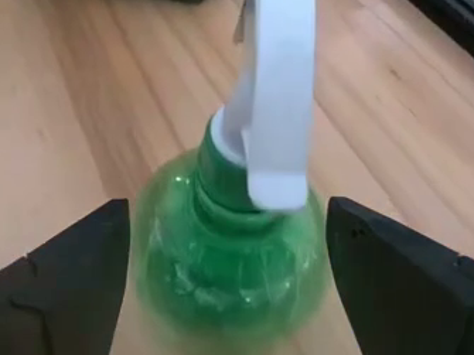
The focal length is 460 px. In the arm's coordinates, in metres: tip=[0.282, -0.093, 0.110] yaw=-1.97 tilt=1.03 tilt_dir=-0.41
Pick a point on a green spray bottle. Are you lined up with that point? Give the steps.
Green spray bottle: pixel (228, 214)
Going straight down, the gripper lands at: (212, 316)
Gap right in the picture ≈ 0.003 m
Gap up in the picture ≈ 0.020 m
Picture right, in the arm's axes = (cos(yaw), sin(yaw)) = (cos(-1.97), sin(-1.97)) = (-0.389, -0.921)
Picture up, in the arm's axes = (-sin(yaw), cos(yaw)) = (0.921, -0.389)
Move = gap right * picture right + gap up * picture up = 0.003 * (-0.389, -0.921) + 0.020 * (0.921, -0.389) = (0.017, -0.011) m
New position = tip + move = (0.282, -0.093) + (0.017, -0.011) = (0.299, -0.104) m
Distance to move = sqrt(0.017^2 + (-0.011)^2) = 0.02025 m
Lined up (within 0.02 m)? 0.02025 >= 0.02, so no
